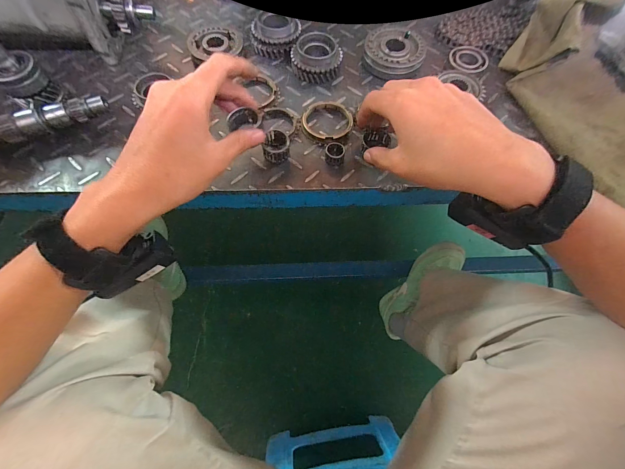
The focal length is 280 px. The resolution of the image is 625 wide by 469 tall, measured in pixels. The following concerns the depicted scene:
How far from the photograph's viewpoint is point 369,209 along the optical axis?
3.128 feet

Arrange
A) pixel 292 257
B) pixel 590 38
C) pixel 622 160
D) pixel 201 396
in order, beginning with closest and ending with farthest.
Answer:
pixel 622 160
pixel 590 38
pixel 201 396
pixel 292 257

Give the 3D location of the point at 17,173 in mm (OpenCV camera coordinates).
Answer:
(-318, -66, 305)

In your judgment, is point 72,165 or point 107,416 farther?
point 72,165

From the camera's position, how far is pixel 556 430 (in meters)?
0.234

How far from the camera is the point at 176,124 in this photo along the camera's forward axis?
20.8cm

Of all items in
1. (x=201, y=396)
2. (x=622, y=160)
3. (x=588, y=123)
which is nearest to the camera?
(x=622, y=160)

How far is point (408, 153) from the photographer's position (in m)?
0.238

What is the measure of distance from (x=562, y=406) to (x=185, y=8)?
2.098 ft

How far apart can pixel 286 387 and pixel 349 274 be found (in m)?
0.404

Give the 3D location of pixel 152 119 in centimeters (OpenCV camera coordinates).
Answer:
(-11.8, -8.5, 20.8)

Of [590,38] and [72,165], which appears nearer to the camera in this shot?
[72,165]

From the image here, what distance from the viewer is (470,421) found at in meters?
0.301

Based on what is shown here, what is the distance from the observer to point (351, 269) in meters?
0.966

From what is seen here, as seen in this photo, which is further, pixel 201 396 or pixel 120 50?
pixel 201 396

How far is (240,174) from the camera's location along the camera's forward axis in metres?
0.315

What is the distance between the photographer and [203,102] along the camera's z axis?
8.48 inches

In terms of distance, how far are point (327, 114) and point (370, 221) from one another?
2.086 ft

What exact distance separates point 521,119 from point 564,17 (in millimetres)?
131

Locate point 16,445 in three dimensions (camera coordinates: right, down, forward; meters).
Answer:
(-0.193, 0.138, 0.184)

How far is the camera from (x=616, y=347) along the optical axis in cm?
22.9

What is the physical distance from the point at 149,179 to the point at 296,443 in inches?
29.70

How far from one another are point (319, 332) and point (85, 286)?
31.56 inches
